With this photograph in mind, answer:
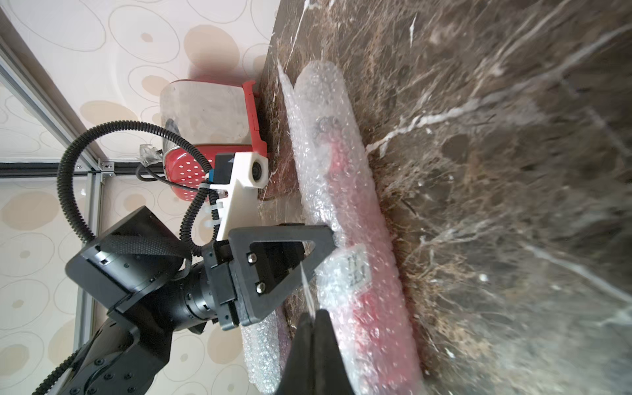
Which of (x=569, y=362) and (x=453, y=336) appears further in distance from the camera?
(x=453, y=336)

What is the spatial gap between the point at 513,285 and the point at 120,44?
628mm

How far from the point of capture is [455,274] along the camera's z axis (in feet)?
0.452

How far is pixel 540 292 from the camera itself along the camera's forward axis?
0.103m

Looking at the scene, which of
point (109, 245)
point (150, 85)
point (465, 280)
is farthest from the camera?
point (150, 85)

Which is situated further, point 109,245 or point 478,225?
point 109,245

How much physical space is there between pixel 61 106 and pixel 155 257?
1.850ft

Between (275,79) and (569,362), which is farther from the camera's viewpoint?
(275,79)

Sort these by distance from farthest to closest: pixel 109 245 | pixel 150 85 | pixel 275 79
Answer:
pixel 150 85 → pixel 275 79 → pixel 109 245

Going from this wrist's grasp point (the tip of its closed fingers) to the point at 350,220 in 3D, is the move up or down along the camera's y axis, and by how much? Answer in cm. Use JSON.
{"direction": "up", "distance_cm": 3.4}

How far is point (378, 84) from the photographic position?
0.605ft

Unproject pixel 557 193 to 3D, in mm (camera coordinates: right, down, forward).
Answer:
(106, -1, 96)

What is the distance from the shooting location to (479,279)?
126mm

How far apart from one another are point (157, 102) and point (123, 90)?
0.213 ft

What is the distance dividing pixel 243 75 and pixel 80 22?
272 mm

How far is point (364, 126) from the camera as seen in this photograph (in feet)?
0.666

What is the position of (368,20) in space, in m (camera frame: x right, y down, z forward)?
(0.046, -0.141, 0.190)

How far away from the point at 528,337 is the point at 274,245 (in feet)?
0.539

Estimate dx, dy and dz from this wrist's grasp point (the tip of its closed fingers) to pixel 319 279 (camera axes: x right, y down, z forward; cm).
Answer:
(0.3, 0.9, 7.4)

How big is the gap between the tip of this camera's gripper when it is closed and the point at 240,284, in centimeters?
8.8

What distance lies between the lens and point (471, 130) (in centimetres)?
12.5

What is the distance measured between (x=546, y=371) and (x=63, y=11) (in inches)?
26.08

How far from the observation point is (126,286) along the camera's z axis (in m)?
0.184

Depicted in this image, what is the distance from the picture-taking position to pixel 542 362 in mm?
104

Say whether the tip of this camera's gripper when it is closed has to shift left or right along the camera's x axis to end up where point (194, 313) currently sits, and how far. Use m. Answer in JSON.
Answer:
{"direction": "left", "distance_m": 0.112}

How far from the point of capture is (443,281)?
0.475 ft

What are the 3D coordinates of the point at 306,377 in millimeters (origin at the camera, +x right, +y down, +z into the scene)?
(-2, 47, 62)
